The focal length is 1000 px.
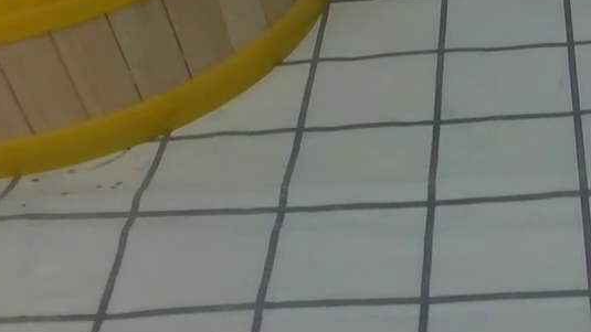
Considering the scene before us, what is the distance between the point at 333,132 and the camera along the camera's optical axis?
0.348 m

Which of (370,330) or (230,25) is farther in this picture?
(230,25)

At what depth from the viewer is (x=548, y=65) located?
340 millimetres

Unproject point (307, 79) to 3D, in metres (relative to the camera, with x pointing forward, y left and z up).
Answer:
(0.373, -0.005, 0.032)

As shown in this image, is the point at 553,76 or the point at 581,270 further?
the point at 553,76

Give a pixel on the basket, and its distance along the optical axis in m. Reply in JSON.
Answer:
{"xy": [46, 55], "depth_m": 0.333}

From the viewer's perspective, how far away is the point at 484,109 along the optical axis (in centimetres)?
33.6

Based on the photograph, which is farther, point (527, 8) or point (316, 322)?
point (527, 8)

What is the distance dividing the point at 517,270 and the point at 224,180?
0.110 m

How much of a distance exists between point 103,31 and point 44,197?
66mm

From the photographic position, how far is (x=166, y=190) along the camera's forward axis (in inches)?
13.78

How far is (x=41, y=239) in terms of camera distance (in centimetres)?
34.9

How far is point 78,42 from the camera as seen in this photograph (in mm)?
333

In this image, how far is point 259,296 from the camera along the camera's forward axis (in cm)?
30.2

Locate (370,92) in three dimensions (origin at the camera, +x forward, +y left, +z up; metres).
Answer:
(0.355, -0.026, 0.026)

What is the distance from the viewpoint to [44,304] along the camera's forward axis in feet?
1.060

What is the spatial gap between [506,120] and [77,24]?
0.459ft
